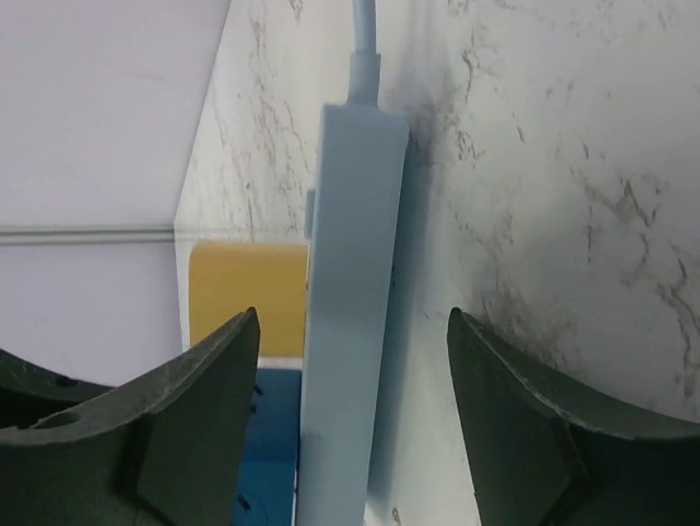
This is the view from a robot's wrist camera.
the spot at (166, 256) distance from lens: 38.4 inches
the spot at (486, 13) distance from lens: 5.4 inches
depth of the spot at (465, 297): 6.0 inches
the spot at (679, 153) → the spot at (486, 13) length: 2.8 inches
